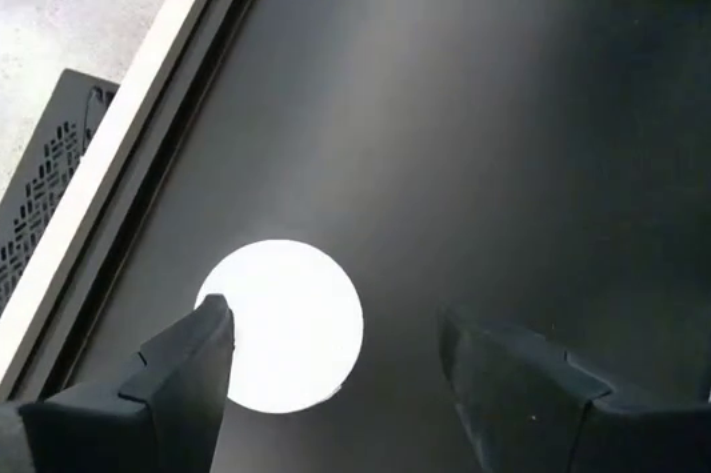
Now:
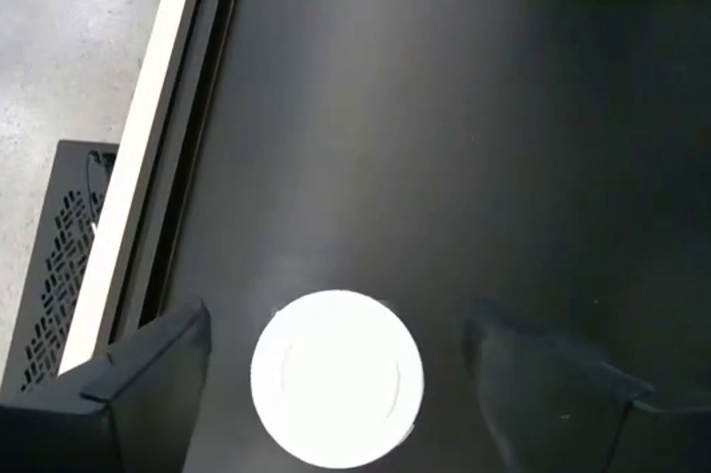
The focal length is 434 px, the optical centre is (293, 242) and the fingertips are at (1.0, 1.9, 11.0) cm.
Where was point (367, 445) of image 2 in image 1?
[304, 393]
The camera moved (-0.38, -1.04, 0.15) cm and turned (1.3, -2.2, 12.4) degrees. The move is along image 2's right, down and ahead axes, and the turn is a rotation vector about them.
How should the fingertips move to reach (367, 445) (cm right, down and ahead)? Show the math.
Match in image 1: (304, 393)
Lens distortion: small
Without the rotation = (304, 393) rotated by (-1.3, 2.2, -12.4) degrees = (354, 397)
Shift in y = 397 − 445 = -48 px
Pixels from centre = 397 − 242 = 155 px
Depth = (focal length × move down − pixels from centre × move ahead) ÷ shift = (434 × (-1.04) − 155 × 0.15) ÷ (-48) = (-451.36 − 23.25) ÷ (-48) = -474.61 ÷ (-48) = 9.9 cm
Right of the camera = (x − centre x) × depth ÷ focal length = (367 − 293) × 9.9 ÷ 434 = 1.7 cm
Down from the camera = (y − centre y) × depth ÷ focal length = (445 − 242) × 9.9 ÷ 434 = 4.6 cm
From the fingertips = (right, down, depth) − fingertips = (1.7, 4.6, 9.9) − (1.0, 1.9, 11.0) = (0.7, 2.7, -1.1) cm
Between the fingers? no
